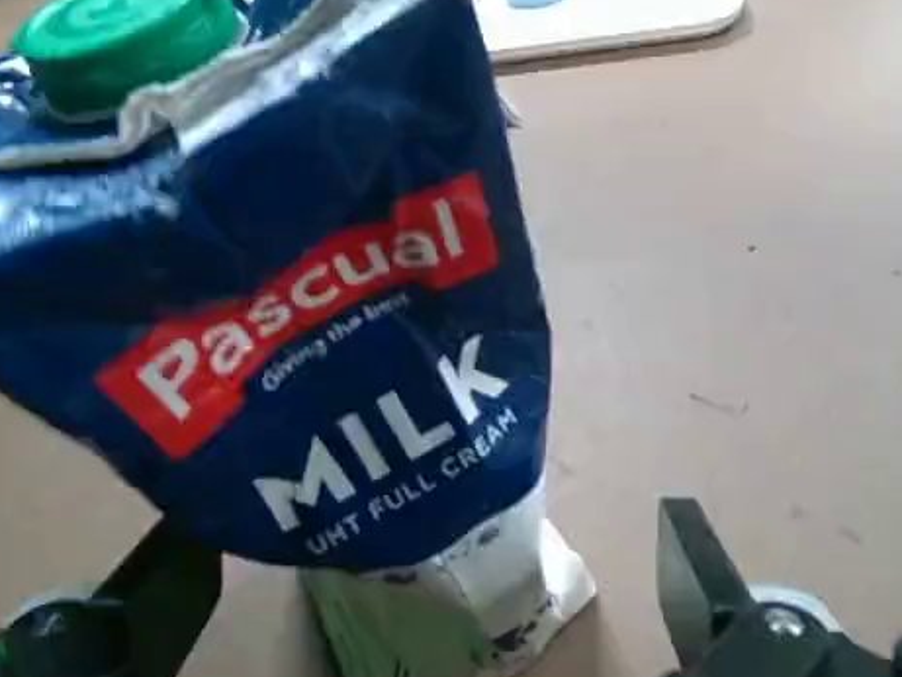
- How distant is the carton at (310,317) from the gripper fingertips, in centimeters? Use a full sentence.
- Distance from the claw tips to the carton at (310,317) is estimated at 7.0 centimeters.
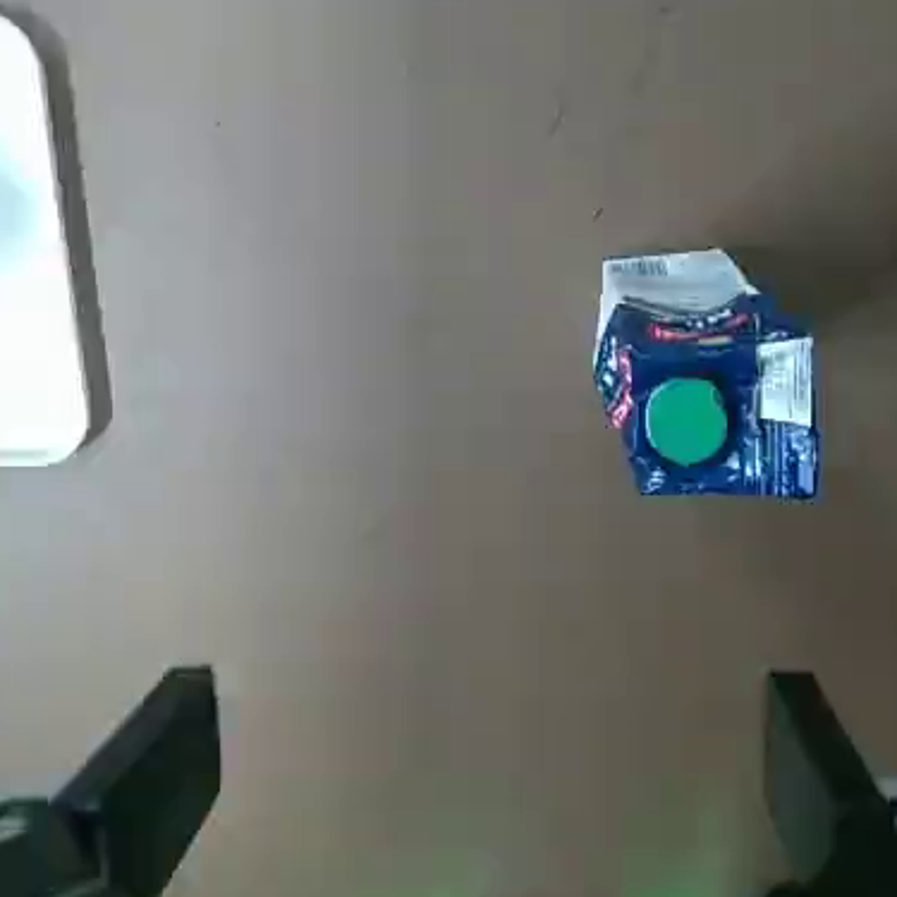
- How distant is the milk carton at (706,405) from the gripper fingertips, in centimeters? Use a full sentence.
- Distance from the claw tips to the milk carton at (706,405) is estimated at 22.3 centimeters.
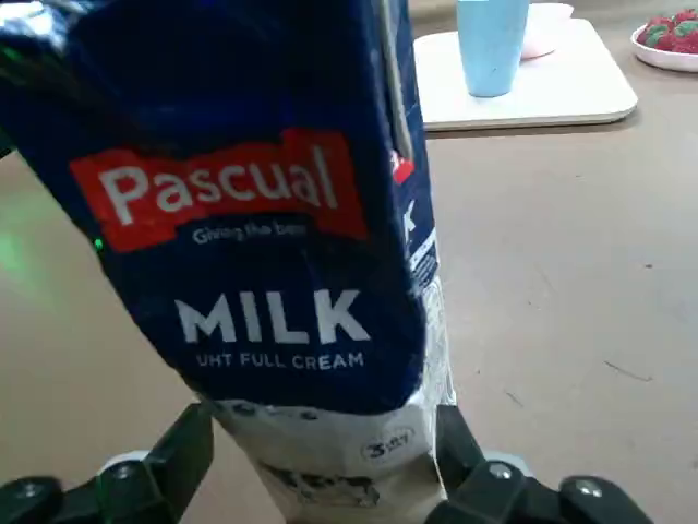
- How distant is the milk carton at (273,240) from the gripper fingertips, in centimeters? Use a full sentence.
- Distance from the claw tips to the milk carton at (273,240) is estimated at 9.6 centimeters.
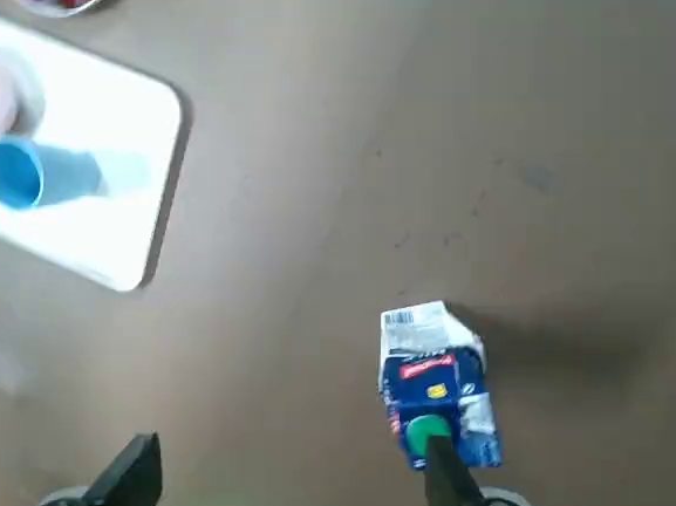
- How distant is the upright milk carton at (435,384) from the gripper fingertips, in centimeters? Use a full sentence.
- Distance from the claw tips to the upright milk carton at (435,384) is estimated at 22.9 centimeters.
